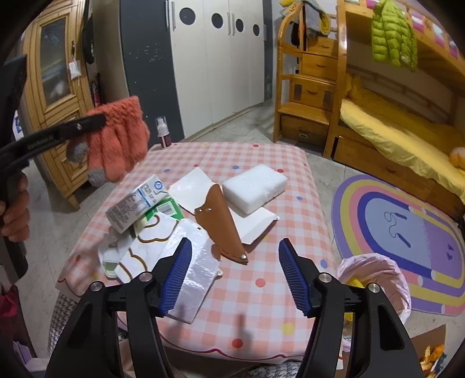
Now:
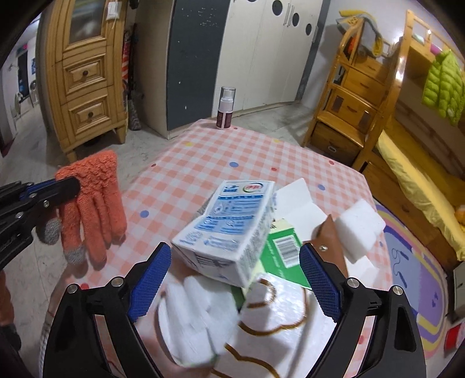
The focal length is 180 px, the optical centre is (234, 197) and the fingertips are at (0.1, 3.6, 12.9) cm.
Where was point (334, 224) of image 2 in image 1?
[223, 189]
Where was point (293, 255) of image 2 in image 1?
[170, 211]
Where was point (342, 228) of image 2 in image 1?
[227, 191]
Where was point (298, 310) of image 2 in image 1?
[168, 231]
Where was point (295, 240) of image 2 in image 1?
[171, 203]
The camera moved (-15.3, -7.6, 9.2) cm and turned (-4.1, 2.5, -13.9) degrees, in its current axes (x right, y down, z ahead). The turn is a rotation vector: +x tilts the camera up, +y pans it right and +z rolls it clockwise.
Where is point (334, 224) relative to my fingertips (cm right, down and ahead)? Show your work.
Match in image 1: (223, 189)
Lens distortion: too large to triangulate
Depth ≈ 21.6 cm
Right of the camera ≈ 13.6 cm
Down from the camera ≈ 3.6 cm
Offset = (right, down, depth) - fingertips = (13.6, 3.6, 21.6) - (0.1, 3.6, 12.9) = (13.5, 0.0, 8.7) cm
If I closed now, would that point be between the fingertips? no
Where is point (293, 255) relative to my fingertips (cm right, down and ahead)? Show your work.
Match in image 1: (170, 211)
Lens distortion: small
With the camera's turn undone = (170, 211) rotated by (4.1, -2.5, 13.9) degrees = (161, 181)
Parallax in x = 161 - 293 = -132 px
Pixels from centre = 161 - 234 = -73 px
Depth = (focal length * move right - pixels from centre * move ahead) / parallax = (180 * (-15.3) - (-73) * 9.2) / (-132) = (-2754 - (-671.6)) / (-132) = -2082.4 / (-132) = 15.8 cm
Right of the camera ≈ 5.6 cm
Down from the camera ≈ 5.5 cm
Offset = (right, down, depth) - fingertips = (5.6, 5.5, 15.8) - (0.1, 3.6, 12.9) = (5.5, 1.9, 2.9) cm
If I closed now, would that point be between the fingertips? no
